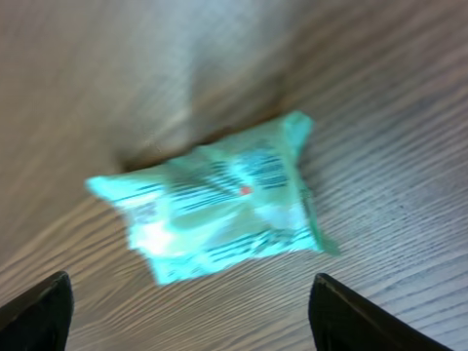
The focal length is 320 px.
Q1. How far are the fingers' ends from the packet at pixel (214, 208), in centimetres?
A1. 7.6 centimeters

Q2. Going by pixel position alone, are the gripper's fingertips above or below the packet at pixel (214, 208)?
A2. below

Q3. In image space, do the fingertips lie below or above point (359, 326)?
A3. above

